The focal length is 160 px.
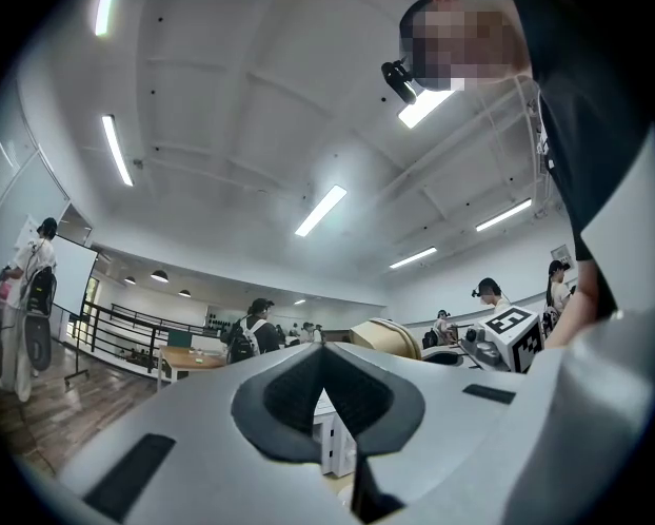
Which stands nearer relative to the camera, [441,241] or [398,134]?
[398,134]

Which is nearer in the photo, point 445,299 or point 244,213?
point 244,213

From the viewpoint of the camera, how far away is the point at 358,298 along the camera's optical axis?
474.8 centimetres

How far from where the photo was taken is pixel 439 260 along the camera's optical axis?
4.455 metres

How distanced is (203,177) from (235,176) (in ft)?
2.310

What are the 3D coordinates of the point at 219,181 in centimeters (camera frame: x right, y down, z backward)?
(-213.9, -162.2, -261.1)

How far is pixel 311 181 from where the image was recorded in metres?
2.764

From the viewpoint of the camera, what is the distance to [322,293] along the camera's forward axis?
4100 mm

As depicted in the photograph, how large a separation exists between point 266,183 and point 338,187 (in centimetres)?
169.8

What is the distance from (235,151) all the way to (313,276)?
10.603 ft

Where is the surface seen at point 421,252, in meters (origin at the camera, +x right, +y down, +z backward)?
(2.222, -0.240, -3.457)

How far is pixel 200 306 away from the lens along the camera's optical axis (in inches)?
221.67

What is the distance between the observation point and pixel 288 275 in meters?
3.735

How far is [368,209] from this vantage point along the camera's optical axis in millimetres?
3172

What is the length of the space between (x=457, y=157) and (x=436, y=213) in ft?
4.499

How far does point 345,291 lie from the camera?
14.986 ft

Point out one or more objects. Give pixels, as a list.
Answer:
- container [386,335]

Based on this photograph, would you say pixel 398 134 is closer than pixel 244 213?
Yes
